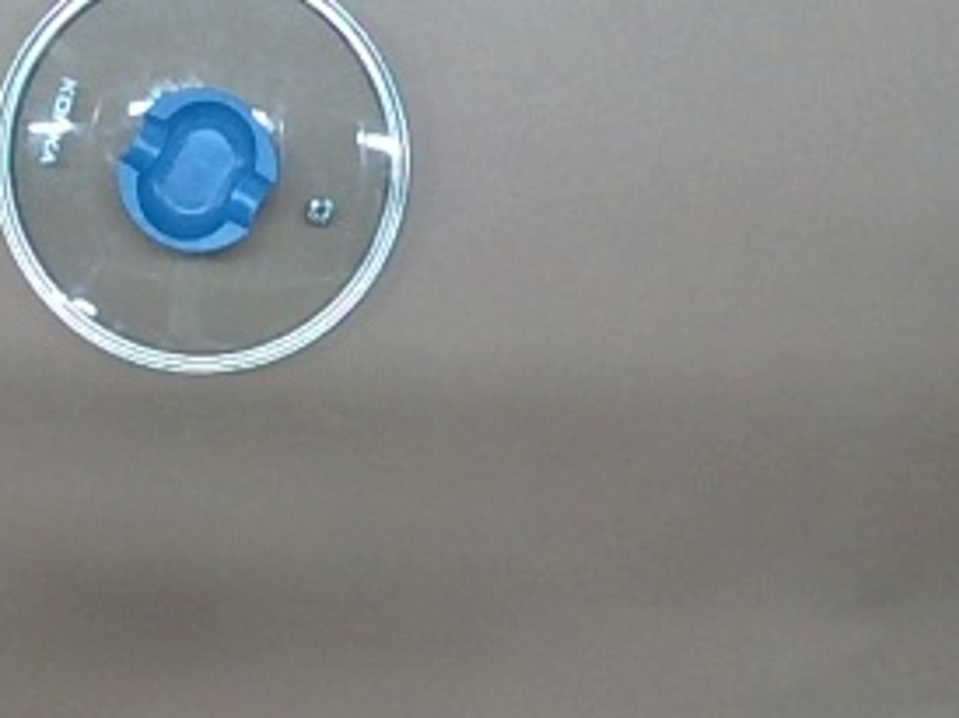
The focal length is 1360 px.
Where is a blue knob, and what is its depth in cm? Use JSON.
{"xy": [194, 173], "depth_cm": 52.2}
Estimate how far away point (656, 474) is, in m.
0.598
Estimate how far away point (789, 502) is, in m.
0.602
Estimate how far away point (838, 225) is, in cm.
57.3
